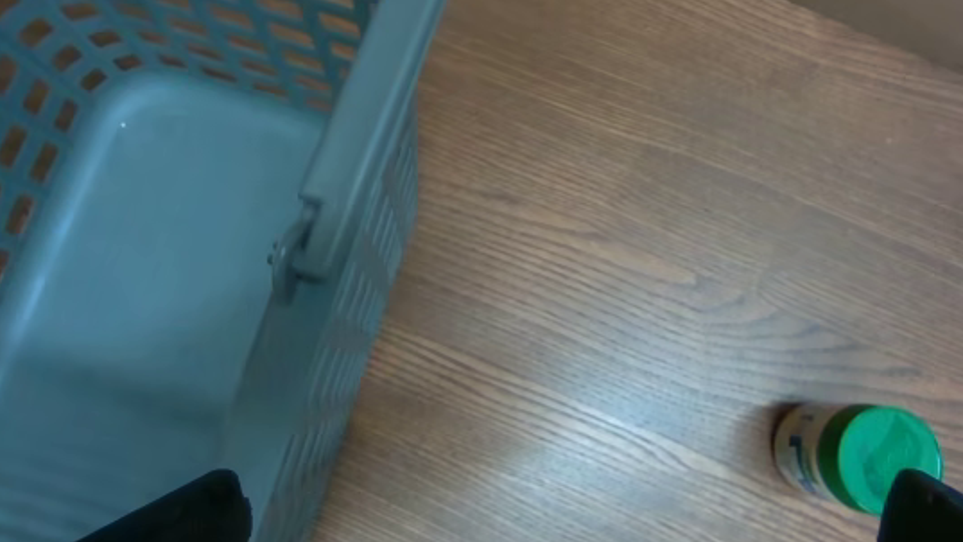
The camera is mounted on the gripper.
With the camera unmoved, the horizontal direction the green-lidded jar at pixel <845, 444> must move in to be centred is left.
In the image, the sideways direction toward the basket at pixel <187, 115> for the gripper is left.
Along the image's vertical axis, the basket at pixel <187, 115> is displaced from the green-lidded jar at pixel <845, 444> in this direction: up.
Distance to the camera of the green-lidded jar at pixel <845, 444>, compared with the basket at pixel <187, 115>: closer.
